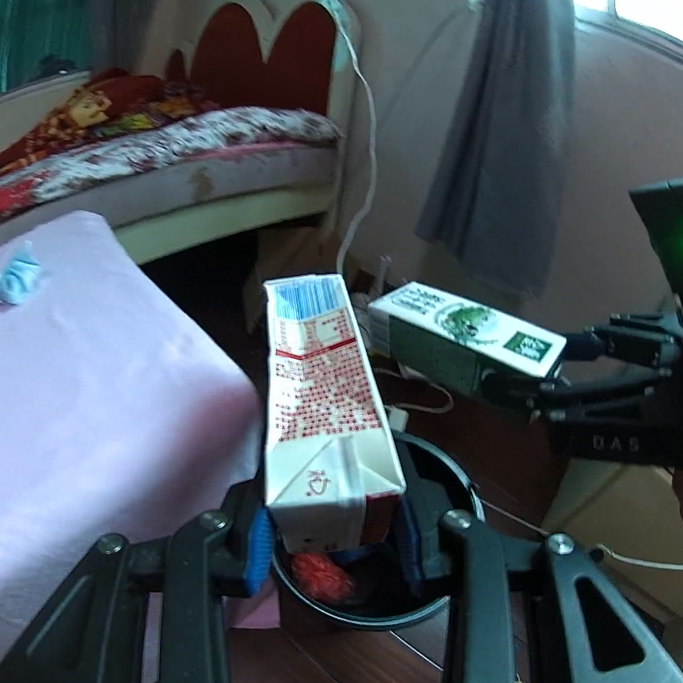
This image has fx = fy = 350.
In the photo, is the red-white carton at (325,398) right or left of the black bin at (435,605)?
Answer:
left
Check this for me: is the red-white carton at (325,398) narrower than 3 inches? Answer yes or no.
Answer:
Yes.
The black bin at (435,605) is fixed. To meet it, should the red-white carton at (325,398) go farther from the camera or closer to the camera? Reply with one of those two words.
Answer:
farther
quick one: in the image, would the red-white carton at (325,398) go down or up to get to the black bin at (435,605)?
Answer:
down
